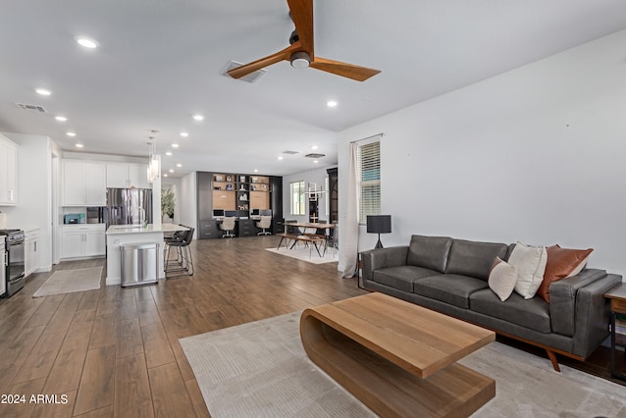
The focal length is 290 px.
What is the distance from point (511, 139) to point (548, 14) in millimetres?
1288

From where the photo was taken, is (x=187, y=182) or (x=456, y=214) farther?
(x=187, y=182)

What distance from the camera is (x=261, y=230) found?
43.1 ft

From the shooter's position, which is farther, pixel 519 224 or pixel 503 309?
pixel 519 224

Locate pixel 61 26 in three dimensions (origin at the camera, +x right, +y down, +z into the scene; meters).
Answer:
(-2.03, -1.47, 2.36)

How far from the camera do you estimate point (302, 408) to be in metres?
1.85

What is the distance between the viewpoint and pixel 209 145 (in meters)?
6.96

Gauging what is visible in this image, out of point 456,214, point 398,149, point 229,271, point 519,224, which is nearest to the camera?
point 519,224

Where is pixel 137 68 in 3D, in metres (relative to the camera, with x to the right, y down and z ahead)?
(-1.85, -1.48, 3.08)

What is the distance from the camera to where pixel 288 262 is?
263 inches

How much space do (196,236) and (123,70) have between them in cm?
950

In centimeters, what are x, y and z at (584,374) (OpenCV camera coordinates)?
(203, 124, 219)

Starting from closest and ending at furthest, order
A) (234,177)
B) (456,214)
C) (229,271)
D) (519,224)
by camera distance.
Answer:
(519,224), (456,214), (229,271), (234,177)

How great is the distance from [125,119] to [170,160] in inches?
179

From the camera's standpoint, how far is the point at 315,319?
2474 mm

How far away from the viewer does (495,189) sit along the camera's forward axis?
3.42m

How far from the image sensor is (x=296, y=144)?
273 inches

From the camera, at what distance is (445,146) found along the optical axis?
394 cm

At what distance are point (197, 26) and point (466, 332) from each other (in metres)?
3.06

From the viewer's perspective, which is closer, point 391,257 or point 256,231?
point 391,257

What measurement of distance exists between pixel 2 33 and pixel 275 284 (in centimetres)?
410

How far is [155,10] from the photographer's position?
86.0 inches

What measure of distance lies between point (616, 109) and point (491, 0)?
160 cm
